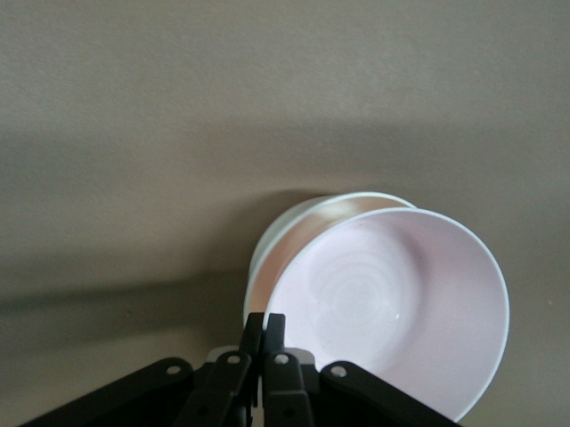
How far from the camera would you say the white bowl @ (272,242) is?
=> Relative to the camera, the white bowl @ (272,242) sits at a depth of 6.9 inches.
How far from the camera would you say the pink bowl @ (391,303) is?
=> Relative to the camera, the pink bowl @ (391,303) sits at a depth of 7.5 inches.
How far from the camera would you say the spot at (349,304) is?
=> Relative to the camera, the spot at (349,304) sits at a depth of 7.4 inches.
How far from the camera would you say the spot at (416,116) is?
=> Relative to the camera, the spot at (416,116) sits at a depth of 8.4 inches.
